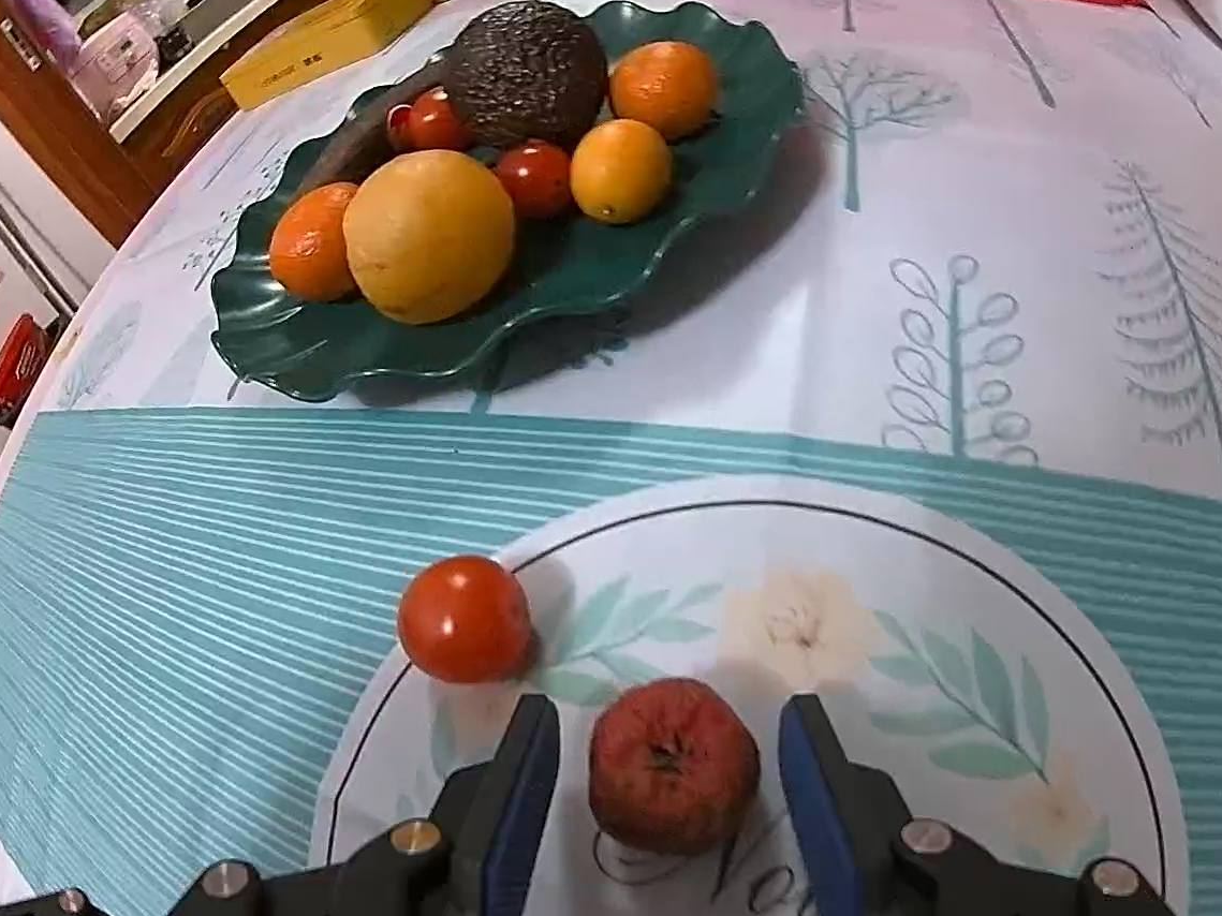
The avocado at pixel (525, 71) and the small red fruit at pixel (674, 764) differ in depth, and the closer of them is the small red fruit.
Measured across, the small red fruit at pixel (674, 764) comes to 2.9 cm.
The small red fruit at pixel (674, 764) lies at a distance from the green plate at pixel (572, 265) of about 14.8 cm.
